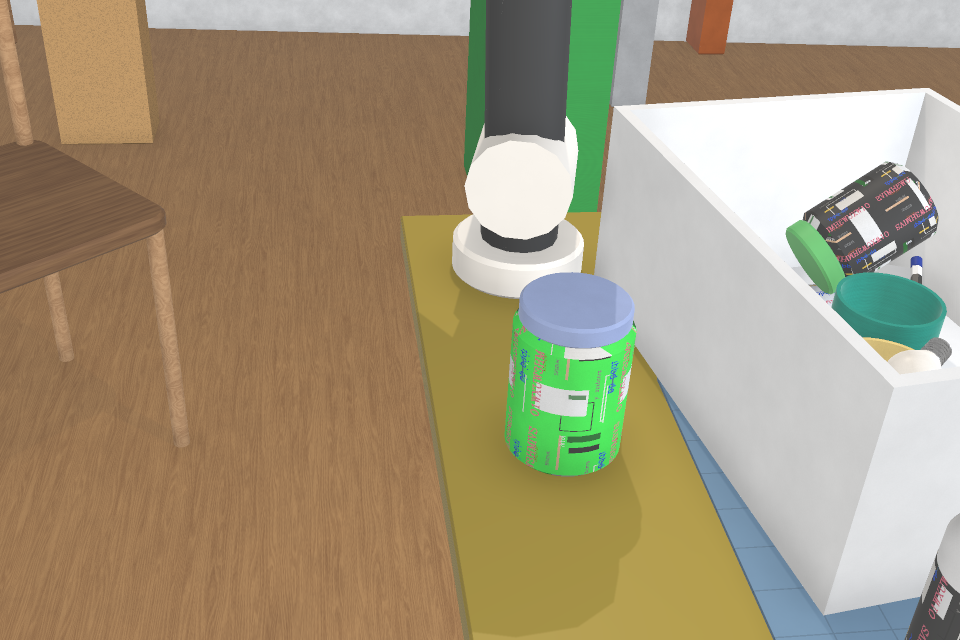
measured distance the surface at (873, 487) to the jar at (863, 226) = 28.5 centimeters
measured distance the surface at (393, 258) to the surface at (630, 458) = 181.2 centimeters
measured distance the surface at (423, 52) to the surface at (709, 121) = 303.1 centimeters
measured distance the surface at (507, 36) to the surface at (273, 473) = 119.8 centimeters
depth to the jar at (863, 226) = 81.9 centimeters
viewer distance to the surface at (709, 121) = 90.3 centimeters
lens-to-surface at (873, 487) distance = 59.8 centimeters
